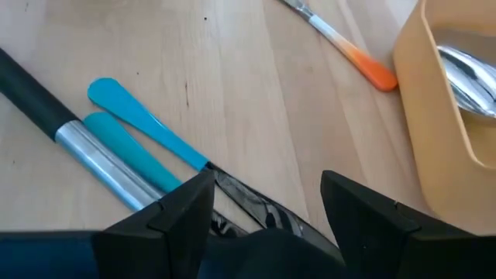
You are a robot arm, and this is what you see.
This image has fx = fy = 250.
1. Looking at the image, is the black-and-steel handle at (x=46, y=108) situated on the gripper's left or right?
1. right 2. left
2
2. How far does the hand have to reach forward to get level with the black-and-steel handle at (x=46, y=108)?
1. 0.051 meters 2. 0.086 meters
1
